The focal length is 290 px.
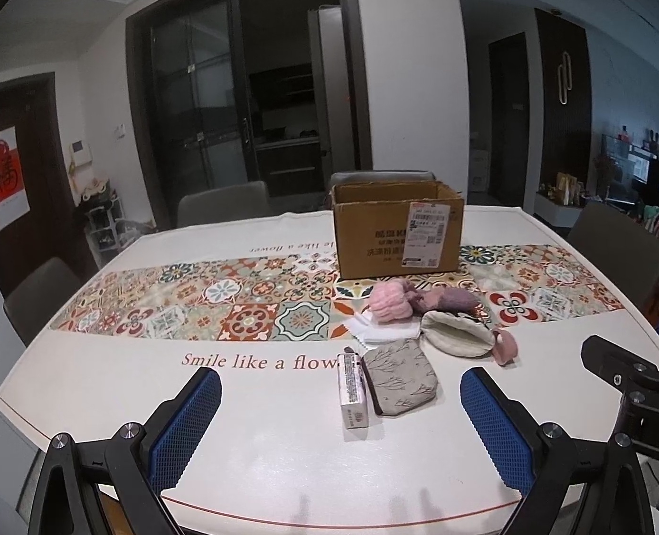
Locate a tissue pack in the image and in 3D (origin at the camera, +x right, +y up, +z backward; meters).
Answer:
(354, 396), at (0.024, -0.127, -0.268)

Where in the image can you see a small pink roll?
[505, 345]

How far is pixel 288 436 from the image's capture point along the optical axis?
0.930ft

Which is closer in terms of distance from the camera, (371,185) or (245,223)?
(371,185)

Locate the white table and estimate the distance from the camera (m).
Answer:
(268, 448), 0.270 m

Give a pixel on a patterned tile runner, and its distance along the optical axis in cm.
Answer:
(230, 303), 52.6 cm

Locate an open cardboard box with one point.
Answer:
(396, 235)

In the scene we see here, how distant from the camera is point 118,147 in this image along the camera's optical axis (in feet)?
5.192

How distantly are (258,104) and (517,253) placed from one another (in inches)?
145.76

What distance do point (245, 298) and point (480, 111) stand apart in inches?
152.50

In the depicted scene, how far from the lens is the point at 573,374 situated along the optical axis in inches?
10.91

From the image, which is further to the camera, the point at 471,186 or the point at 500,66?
the point at 471,186

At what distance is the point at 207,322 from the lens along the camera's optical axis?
48.1 cm

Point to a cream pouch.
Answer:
[456, 334]

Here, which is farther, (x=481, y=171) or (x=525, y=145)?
(x=481, y=171)

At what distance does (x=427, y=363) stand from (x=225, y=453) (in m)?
0.258

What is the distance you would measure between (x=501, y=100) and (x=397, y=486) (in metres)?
3.871

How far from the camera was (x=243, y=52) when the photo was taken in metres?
1.376

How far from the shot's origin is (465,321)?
343mm

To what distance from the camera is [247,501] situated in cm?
21.3

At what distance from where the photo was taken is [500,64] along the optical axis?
239.1cm

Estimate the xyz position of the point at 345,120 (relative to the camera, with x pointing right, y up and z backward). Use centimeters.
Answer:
(9.1, 89.2, -161.1)

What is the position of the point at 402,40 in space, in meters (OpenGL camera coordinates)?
(0.381, 1.270, -1.215)
